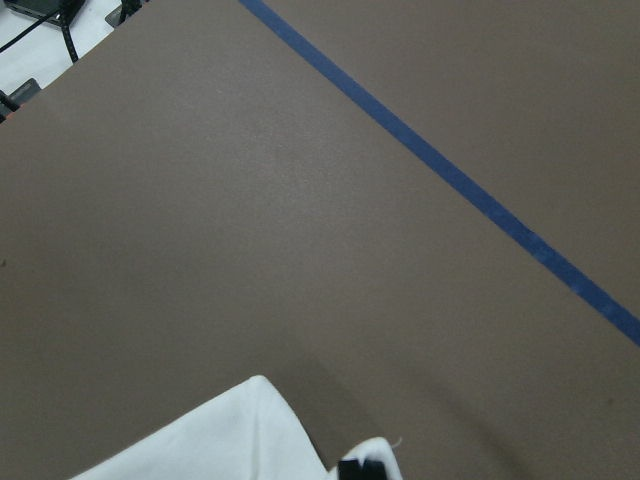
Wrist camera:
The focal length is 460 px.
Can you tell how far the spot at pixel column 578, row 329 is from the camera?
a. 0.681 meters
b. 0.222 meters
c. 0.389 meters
b.
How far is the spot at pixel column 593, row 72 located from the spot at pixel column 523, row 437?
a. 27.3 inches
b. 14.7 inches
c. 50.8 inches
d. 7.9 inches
d.
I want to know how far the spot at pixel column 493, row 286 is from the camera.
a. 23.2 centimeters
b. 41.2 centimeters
a.
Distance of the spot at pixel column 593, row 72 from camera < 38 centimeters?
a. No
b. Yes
b.
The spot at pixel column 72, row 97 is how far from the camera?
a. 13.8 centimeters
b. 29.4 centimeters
b.
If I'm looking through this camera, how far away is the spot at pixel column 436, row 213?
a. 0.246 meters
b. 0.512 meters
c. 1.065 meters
a.
